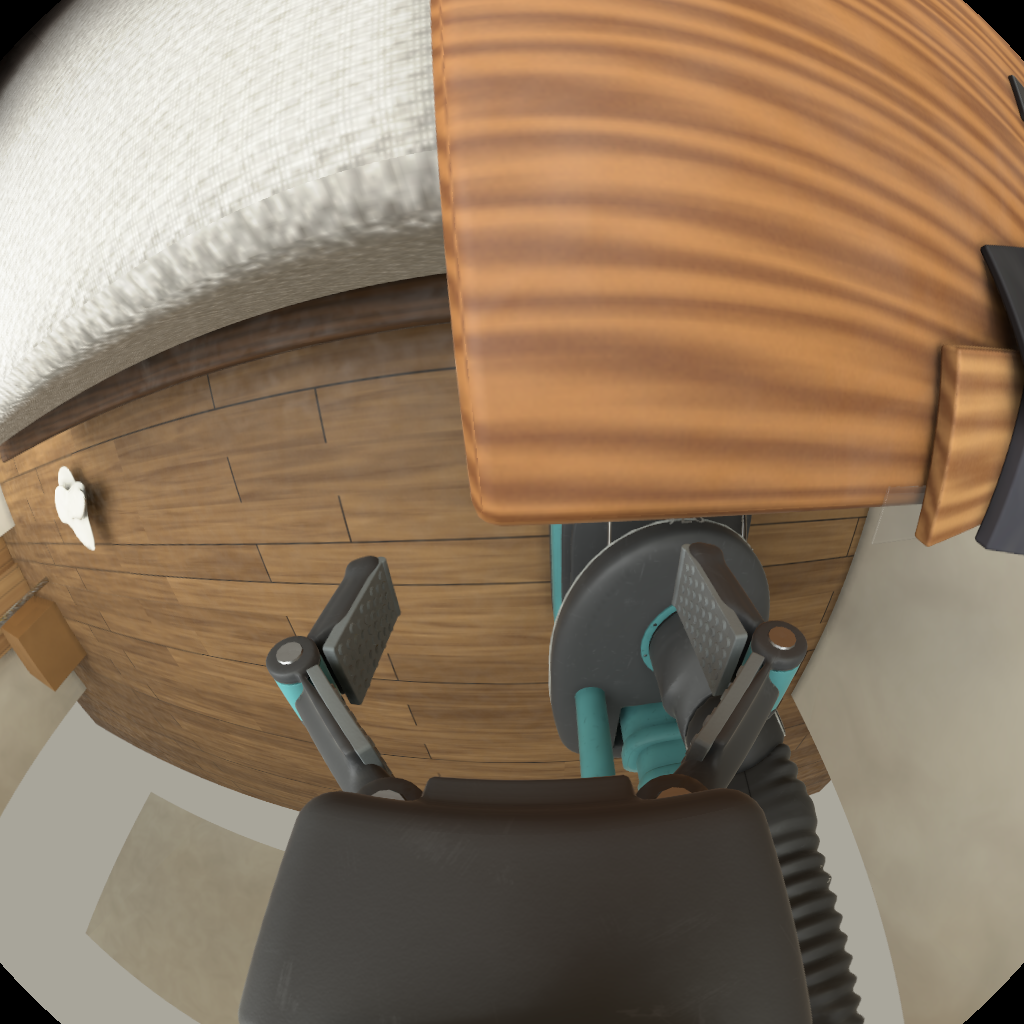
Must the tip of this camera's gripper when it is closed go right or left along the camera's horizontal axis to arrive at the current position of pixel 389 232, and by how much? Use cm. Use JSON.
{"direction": "left", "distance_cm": 7.2}

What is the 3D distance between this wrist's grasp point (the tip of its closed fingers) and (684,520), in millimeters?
443

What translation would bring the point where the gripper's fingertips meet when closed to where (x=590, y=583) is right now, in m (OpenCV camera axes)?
(0.096, 0.071, 0.396)

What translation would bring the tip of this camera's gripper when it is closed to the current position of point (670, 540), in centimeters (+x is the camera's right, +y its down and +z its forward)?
(19.3, 1.3, 35.8)

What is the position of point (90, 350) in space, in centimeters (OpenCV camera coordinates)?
(-35.1, -13.4, 19.2)

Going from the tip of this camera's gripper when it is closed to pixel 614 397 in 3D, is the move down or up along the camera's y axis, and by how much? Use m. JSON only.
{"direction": "up", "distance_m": 0.055}

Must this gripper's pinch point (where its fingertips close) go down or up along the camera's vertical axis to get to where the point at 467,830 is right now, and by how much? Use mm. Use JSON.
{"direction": "down", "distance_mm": 19}

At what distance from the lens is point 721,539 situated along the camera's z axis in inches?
19.25

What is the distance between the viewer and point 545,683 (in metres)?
1.173

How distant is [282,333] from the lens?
431 millimetres

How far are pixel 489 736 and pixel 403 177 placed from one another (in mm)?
1528

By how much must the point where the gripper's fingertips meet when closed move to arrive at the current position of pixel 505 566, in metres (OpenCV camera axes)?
(-0.023, 0.108, 0.846)

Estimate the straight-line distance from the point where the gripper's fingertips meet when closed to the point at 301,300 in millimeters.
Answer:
393

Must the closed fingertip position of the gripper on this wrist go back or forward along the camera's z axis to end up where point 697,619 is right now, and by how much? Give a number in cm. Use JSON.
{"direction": "back", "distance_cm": 2.4}

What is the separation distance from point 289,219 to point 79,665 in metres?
3.633

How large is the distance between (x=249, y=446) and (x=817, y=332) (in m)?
1.074

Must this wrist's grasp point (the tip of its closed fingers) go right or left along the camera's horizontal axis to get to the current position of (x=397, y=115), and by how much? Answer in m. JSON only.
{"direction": "left", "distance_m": 0.056}

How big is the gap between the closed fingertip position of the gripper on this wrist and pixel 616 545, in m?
0.417

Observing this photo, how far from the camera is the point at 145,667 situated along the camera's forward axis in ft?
4.652

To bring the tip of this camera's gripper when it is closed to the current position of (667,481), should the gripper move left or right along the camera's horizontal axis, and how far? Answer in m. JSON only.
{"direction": "right", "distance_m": 0.040}
